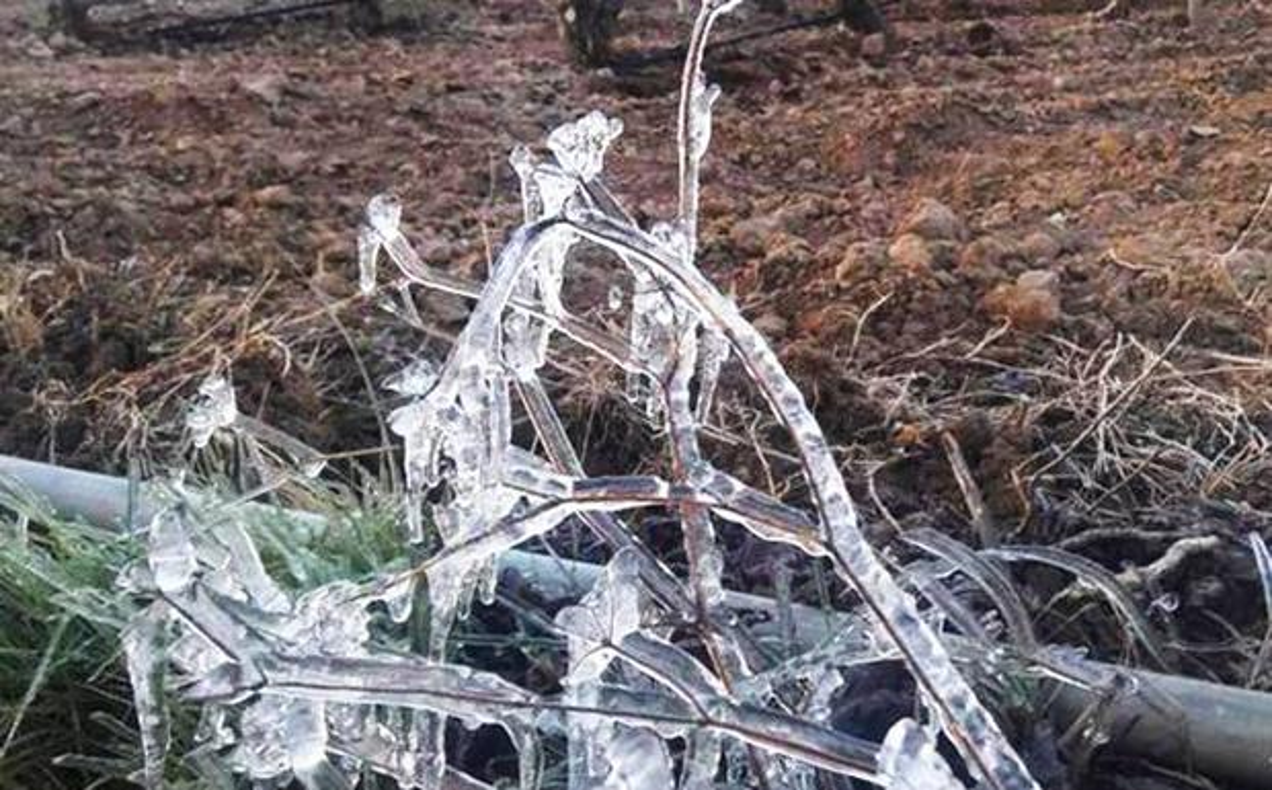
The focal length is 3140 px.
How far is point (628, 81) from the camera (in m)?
2.71
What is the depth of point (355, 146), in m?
2.58
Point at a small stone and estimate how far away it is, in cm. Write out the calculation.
Position in the image: (1026, 300)
Edges: (983, 306), (1059, 296)
Size in the image = √((1059 − 983)² + (306 − 296)²) = 77 px
True size ≈ 5.0 cm
Distance from the camera = focal length × true size ÷ size in the image = 3140 × 5.0 ÷ 77 = 203.9 cm
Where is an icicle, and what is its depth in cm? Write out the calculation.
Position in the image: (171, 553)
Edges: (167, 509), (177, 591)
Size in the image = √((177 − 167)² + (591 − 509)²) = 83 px
True size ≈ 3.1 cm
Distance from the camera = focal length × true size ÷ size in the image = 3140 × 3.1 ÷ 83 = 117.3 cm
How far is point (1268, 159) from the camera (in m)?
2.33
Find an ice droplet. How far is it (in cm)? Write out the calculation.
Position in the image: (583, 144)
Edges: (559, 163), (618, 120)
Size in the image = √((618 − 559)² + (163 − 120)²) = 73 px
True size ≈ 3.0 cm
Distance from the camera = focal length × true size ÷ size in the image = 3140 × 3.0 ÷ 73 = 129.0 cm
